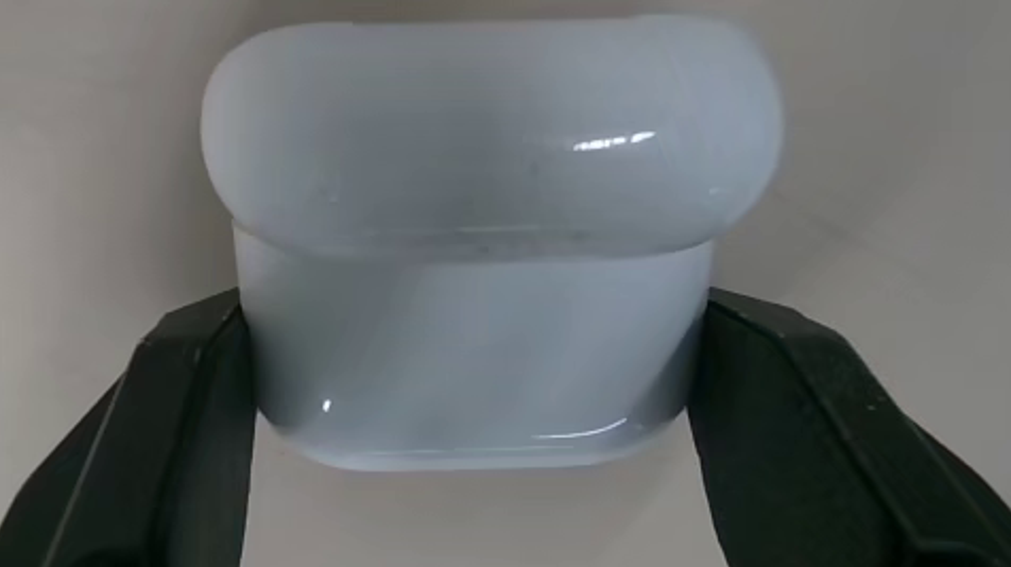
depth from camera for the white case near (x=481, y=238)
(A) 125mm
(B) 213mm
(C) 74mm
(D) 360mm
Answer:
C
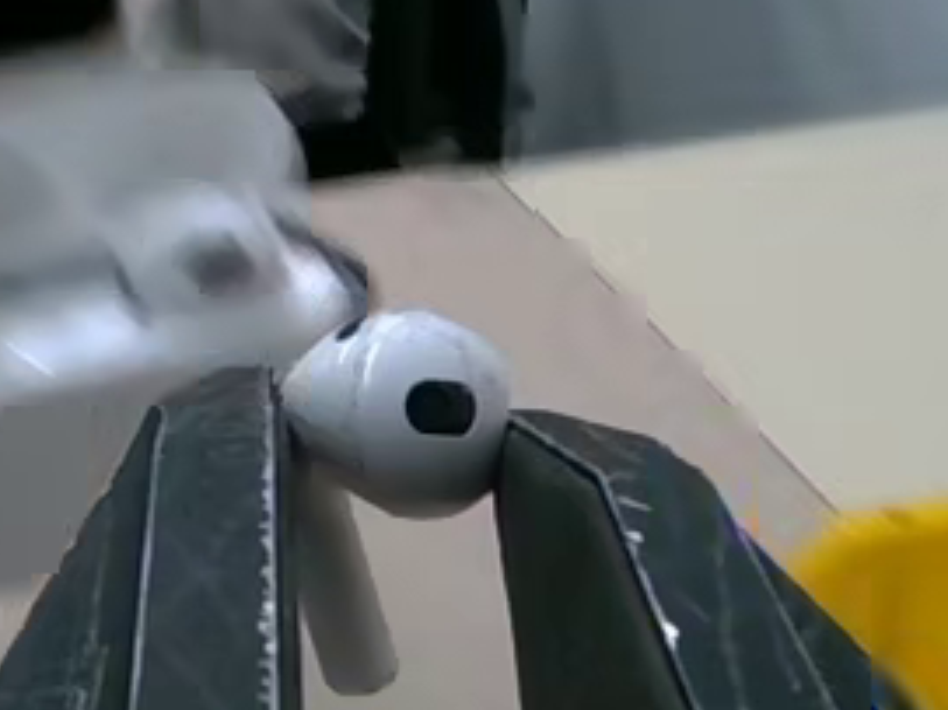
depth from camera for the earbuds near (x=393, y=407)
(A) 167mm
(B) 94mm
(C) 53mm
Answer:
B
